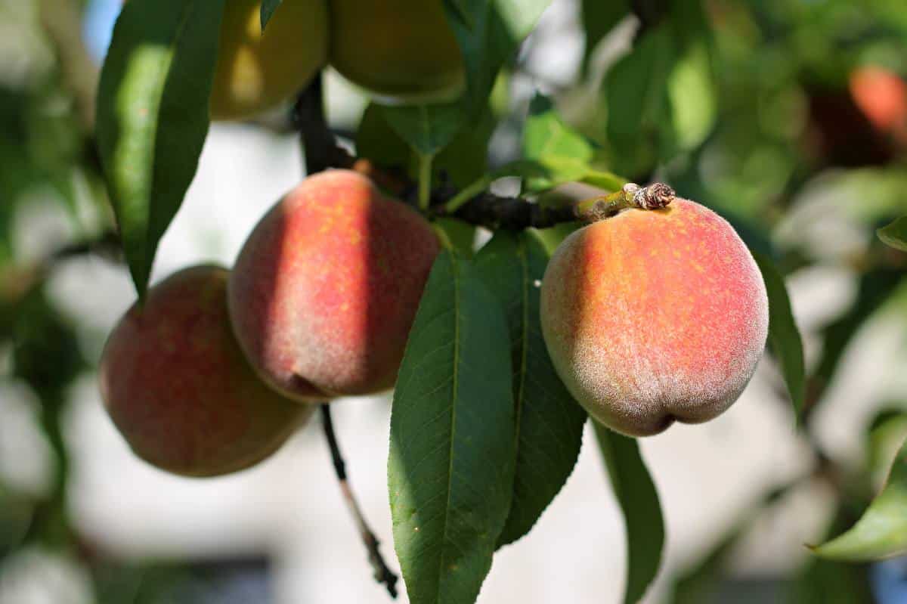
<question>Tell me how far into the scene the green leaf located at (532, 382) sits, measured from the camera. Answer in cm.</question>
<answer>Around 48.1 cm.</answer>
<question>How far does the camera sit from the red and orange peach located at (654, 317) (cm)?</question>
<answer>44.2 cm from the camera.</answer>
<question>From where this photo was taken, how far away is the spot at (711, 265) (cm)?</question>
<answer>Roughly 44.9 cm.</answer>
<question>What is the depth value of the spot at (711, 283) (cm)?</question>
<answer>It's about 44.6 cm away.</answer>
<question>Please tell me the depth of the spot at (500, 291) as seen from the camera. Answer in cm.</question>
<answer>49.6 cm from the camera.</answer>
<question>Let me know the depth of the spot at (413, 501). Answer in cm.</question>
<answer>I'd say 44.9 cm.</answer>
